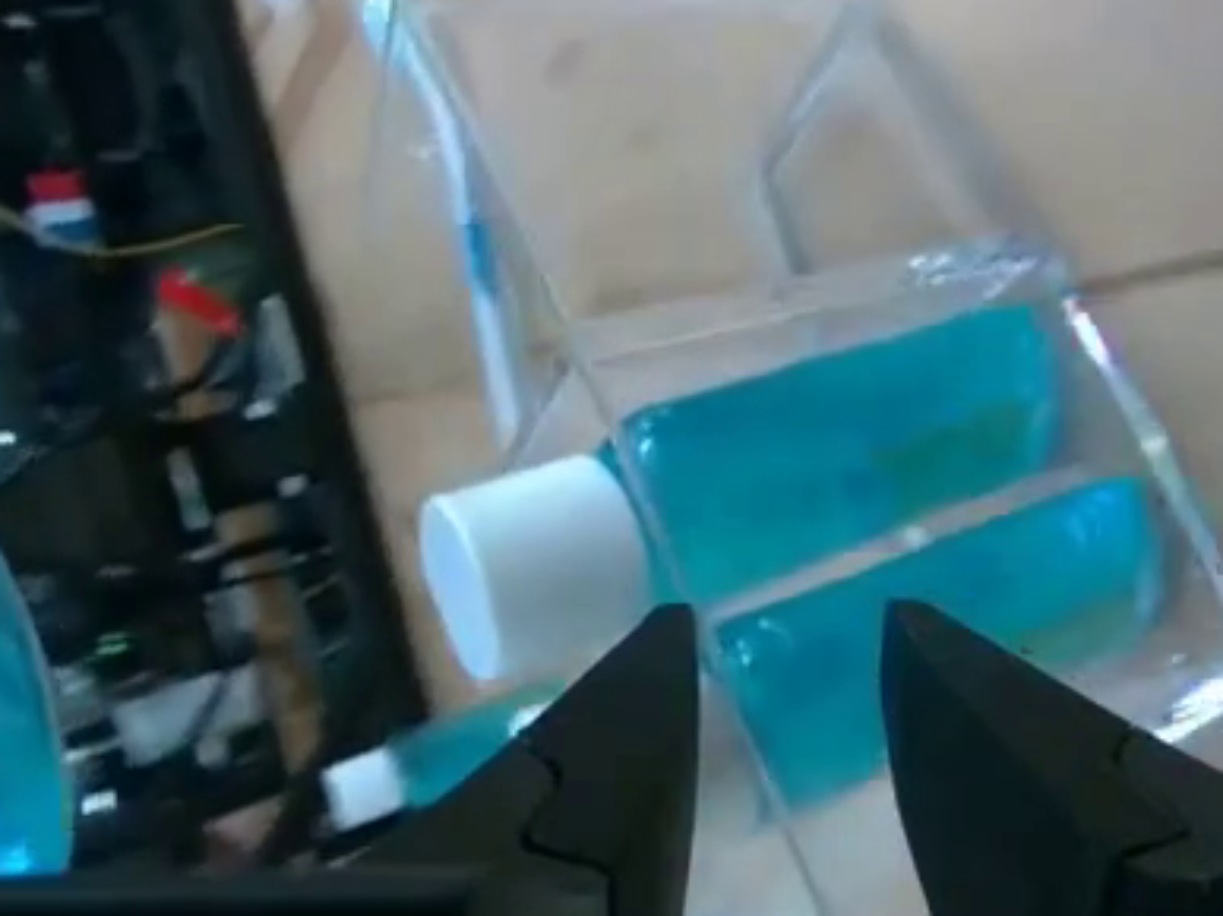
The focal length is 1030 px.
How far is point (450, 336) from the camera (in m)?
0.399
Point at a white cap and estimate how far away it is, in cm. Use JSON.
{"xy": [361, 778], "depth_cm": 36.2}
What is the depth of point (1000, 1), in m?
0.147
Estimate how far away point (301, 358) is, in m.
0.580
